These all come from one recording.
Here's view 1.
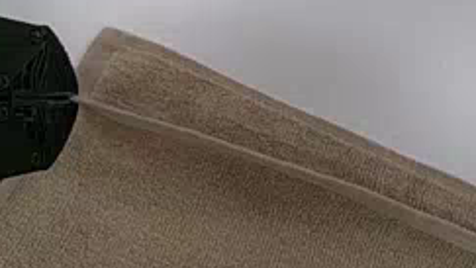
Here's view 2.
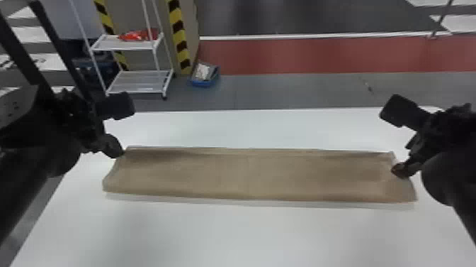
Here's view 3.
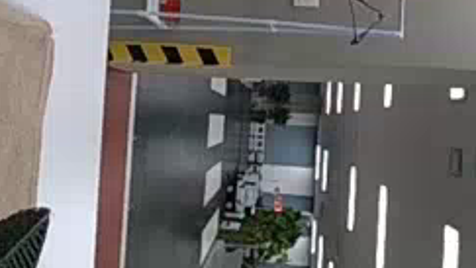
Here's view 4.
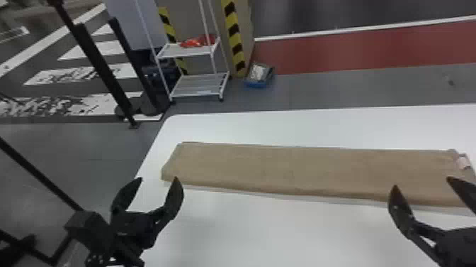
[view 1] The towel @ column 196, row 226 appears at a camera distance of 23 cm.
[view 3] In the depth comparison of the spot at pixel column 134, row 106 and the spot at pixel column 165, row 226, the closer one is the spot at pixel column 134, row 106.
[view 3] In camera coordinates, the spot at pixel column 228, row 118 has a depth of 876 cm.
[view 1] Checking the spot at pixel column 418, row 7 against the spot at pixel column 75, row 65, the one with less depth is the spot at pixel column 75, row 65.
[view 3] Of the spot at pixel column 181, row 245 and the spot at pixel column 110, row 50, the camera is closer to the spot at pixel column 110, row 50.
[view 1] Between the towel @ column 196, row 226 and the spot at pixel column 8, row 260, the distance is 10 cm.
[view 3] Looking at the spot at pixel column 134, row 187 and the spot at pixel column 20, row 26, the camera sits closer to the spot at pixel column 20, row 26.
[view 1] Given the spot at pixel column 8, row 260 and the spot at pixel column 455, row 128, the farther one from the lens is the spot at pixel column 455, row 128.
